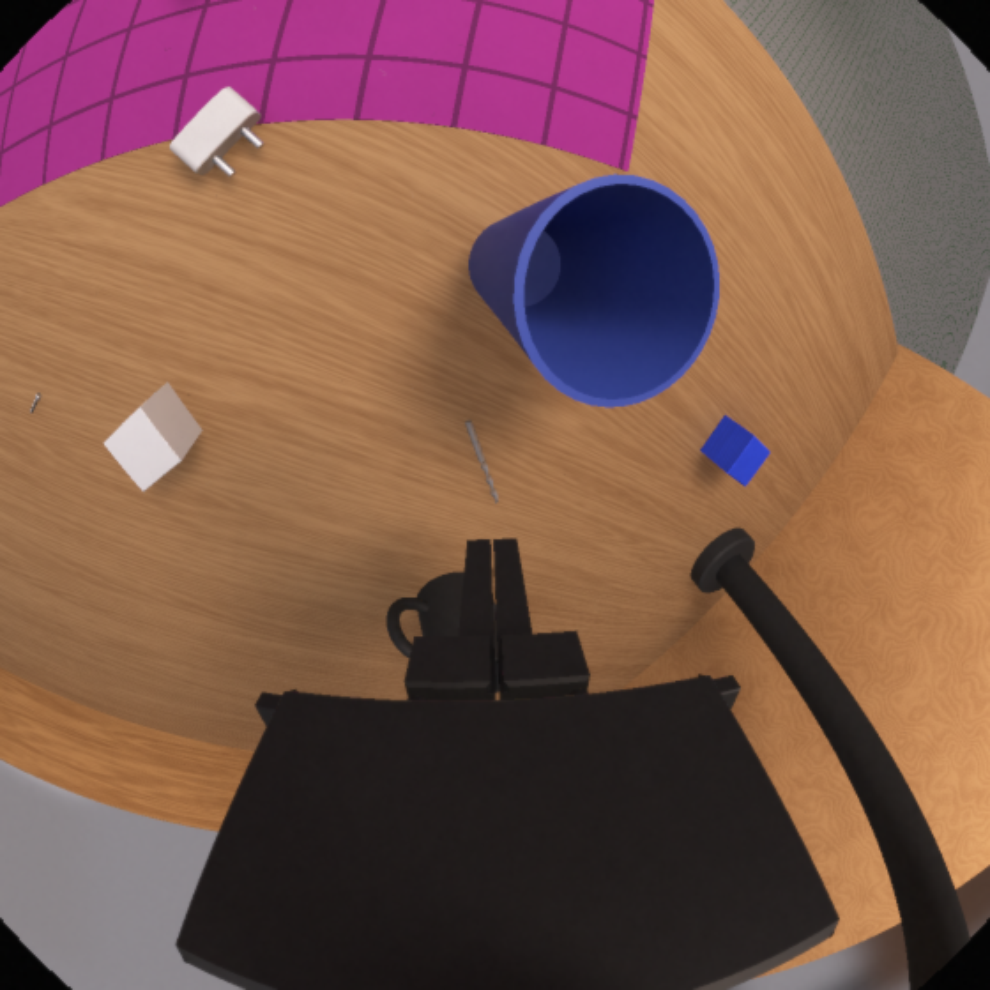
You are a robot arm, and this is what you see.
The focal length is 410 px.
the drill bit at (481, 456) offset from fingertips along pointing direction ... 11.0 cm
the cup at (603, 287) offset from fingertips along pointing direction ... 5.1 cm
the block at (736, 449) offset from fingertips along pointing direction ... 13.6 cm
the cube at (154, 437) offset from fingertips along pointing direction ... 1.7 cm
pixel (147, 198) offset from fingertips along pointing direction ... 1.6 cm
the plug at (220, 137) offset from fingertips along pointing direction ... 0.9 cm
